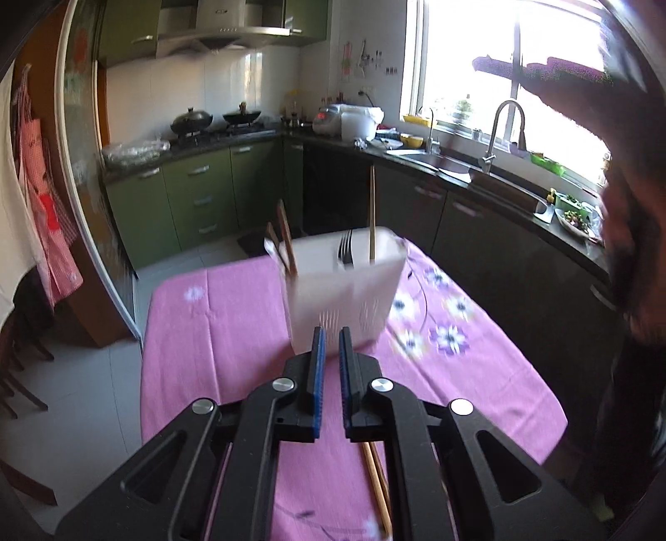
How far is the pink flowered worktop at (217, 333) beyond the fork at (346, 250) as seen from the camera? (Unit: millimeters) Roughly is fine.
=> 63mm
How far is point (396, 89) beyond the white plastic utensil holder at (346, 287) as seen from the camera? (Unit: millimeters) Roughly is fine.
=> 1099mm
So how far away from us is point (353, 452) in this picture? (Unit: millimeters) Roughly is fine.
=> 244mm
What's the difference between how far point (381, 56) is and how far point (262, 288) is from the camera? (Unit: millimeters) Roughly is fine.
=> 846mm
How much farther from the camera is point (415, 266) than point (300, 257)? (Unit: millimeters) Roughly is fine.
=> 243mm
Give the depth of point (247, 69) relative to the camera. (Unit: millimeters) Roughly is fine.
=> 1597mm
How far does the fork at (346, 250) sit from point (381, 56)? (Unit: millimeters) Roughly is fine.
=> 1838mm
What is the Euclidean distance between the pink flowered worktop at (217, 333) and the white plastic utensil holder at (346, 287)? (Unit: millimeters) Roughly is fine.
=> 235mm
